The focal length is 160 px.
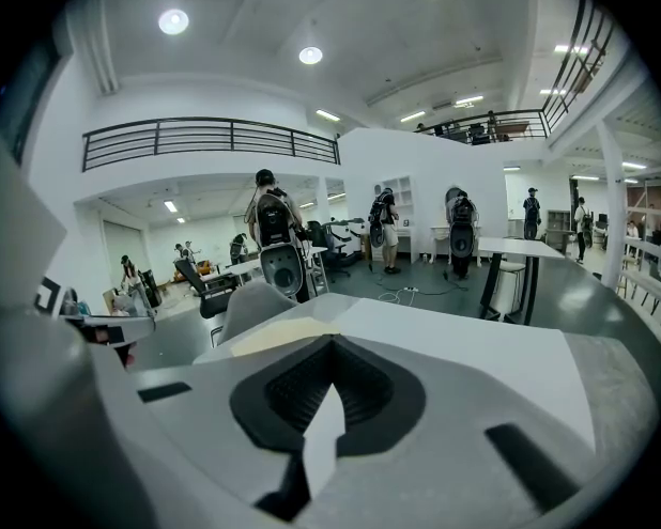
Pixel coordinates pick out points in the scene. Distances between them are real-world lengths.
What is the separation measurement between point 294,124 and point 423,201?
3.95 metres

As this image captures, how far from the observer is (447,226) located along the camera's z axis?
107.10 inches

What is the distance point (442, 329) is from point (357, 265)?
3.27 m

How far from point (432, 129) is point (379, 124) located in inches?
118.55

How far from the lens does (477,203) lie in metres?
2.35

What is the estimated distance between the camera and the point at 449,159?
8.042 ft

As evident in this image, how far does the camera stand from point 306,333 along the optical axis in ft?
1.61

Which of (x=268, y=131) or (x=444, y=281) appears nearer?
(x=444, y=281)

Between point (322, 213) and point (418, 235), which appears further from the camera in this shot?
point (322, 213)

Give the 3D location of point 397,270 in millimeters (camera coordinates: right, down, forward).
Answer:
(1256, 129, 2907)

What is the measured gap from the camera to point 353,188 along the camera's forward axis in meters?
4.24

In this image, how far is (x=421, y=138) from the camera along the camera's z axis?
2651mm

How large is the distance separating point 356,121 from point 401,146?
3.67 metres

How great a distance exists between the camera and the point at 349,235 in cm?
382.1

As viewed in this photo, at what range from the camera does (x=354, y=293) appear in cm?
238.5

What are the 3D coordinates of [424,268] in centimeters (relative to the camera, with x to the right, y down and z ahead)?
(177.4, 9.8, 281.3)

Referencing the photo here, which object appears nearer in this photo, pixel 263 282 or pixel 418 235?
pixel 263 282

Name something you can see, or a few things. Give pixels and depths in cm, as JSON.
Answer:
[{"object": "pants", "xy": [279, 337], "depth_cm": 47.5}]
